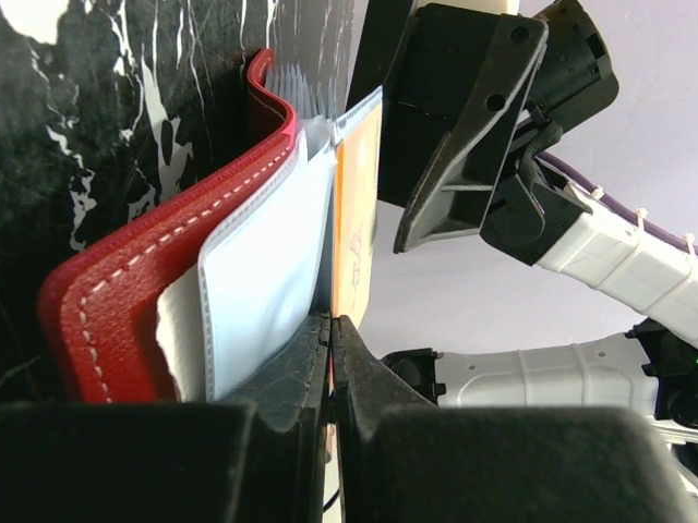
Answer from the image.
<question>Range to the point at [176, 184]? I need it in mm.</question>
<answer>112 mm.</answer>
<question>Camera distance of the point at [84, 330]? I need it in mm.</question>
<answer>It's 59 mm away.</answer>
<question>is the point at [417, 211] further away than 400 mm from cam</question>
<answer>no</answer>
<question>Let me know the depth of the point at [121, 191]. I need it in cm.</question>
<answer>8.7 cm or so.</answer>
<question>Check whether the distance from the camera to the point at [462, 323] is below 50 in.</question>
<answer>yes</answer>
